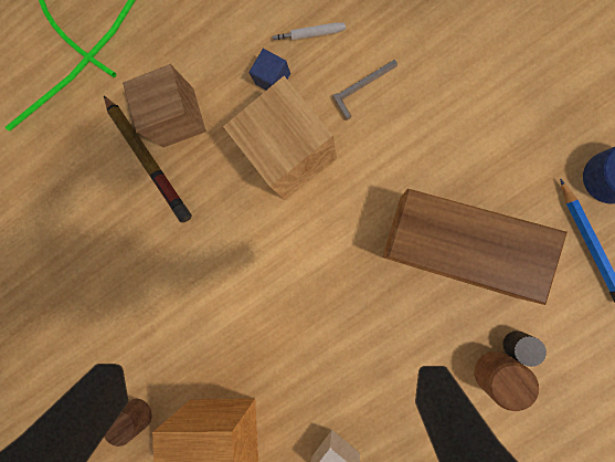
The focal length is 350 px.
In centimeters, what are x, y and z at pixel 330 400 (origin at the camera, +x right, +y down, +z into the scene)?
(1.6, 11.8, 24.0)

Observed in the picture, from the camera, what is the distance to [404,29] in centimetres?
25.4

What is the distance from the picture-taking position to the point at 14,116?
29.0cm

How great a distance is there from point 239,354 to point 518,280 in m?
0.187

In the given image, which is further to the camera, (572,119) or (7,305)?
(7,305)

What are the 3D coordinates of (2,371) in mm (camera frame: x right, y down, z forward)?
(-239, 111, 274)

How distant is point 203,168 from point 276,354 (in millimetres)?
146

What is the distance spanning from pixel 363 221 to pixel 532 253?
0.103 m

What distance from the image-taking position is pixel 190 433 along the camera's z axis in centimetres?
20.2

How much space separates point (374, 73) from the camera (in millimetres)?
249

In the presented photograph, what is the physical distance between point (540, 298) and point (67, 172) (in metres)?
0.341

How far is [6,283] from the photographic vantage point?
0.916 feet

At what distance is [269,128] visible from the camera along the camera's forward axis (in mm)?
211

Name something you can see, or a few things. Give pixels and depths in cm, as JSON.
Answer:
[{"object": "block", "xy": [475, 245], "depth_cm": 20.1}, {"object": "cylinder", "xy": [506, 381], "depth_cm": 20.2}, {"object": "cube", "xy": [207, 454], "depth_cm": 20.0}, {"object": "hex key", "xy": [358, 86], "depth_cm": 25.0}, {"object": "cap", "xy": [525, 348], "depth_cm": 21.1}]

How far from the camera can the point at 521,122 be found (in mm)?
239

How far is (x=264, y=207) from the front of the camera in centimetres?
25.7

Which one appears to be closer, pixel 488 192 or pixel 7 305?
pixel 488 192
